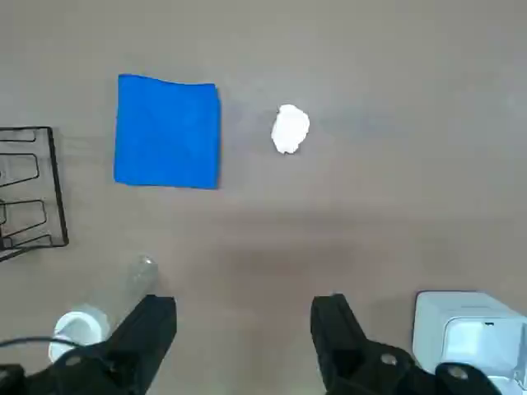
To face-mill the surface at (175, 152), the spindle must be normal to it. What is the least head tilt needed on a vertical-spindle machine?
approx. 3 deg
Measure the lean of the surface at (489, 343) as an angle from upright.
approx. 72 deg
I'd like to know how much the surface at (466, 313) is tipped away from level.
approx. 87 deg
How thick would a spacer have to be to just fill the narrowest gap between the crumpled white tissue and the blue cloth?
approx. 90 millimetres
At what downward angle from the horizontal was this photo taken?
approx. 82 deg
